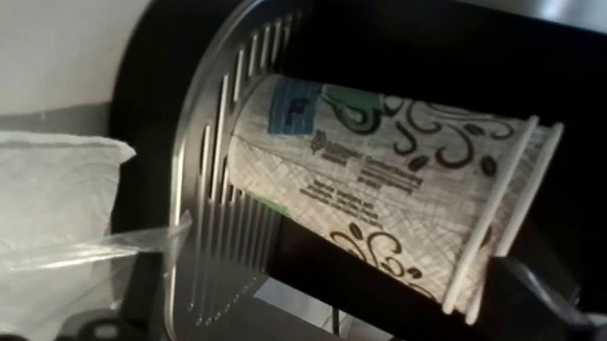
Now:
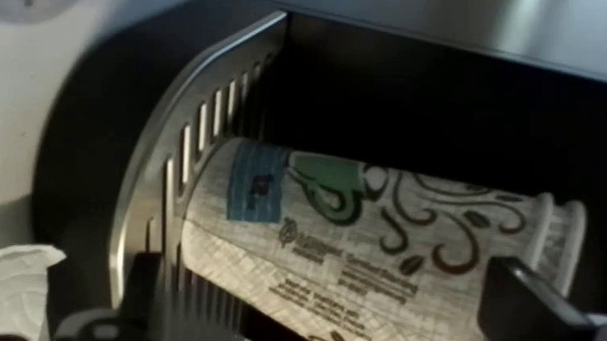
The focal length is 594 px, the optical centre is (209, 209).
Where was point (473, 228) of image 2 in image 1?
[470, 135]
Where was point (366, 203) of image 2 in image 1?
[384, 118]
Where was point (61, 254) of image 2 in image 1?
[132, 152]
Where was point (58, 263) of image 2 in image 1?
[129, 159]
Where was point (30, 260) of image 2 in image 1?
[108, 152]
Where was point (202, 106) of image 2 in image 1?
[253, 40]
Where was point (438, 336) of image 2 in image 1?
[436, 218]
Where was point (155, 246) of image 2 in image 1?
[208, 151]
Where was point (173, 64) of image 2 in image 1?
[233, 0]
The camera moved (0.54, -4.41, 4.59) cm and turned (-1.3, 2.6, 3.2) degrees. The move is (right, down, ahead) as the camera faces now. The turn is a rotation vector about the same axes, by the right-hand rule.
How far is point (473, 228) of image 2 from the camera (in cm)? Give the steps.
In image 1: (470, 135)
Lens distortion: small
Without the rotation = (470, 135) rotated by (1.3, -2.6, -3.2) degrees = (434, 109)
Disparity in y = 109 - 228 = -119 px
Pixels from centre = 109 - 209 = -100 px
Depth = (focal length · move down - pixels from centre · move ahead) / disparity = (594 · (-4.41) - (-100) · 4.59) / (-119) = (-2619.54 - (-459)) / (-119) = -2160.54 / (-119) = 18.2 cm
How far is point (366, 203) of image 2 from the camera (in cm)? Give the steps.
In image 1: (384, 118)
Lens distortion: small
Without the rotation = (384, 118) rotated by (1.3, -2.6, -3.2) degrees = (350, 97)
Disparity in y = 97 - 203 = -106 px
Pixels from centre = 97 - 209 = -112 px
Depth = (focal length · move down - pixels from centre · move ahead) / disparity = (594 · (-4.41) - (-112) · 4.59) / (-106) = (-2619.54 - (-514.08)) / (-106) = -2105.46 / (-106) = 19.9 cm
